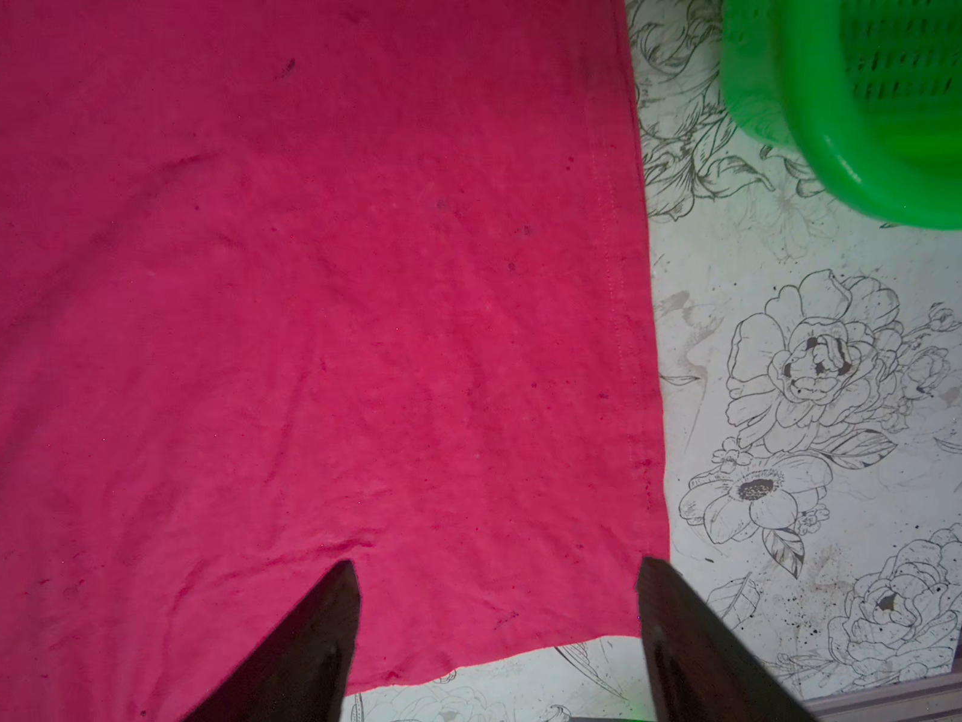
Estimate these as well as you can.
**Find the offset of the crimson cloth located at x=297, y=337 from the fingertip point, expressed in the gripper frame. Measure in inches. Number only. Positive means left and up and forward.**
[4.3, 0.0, 5.1]

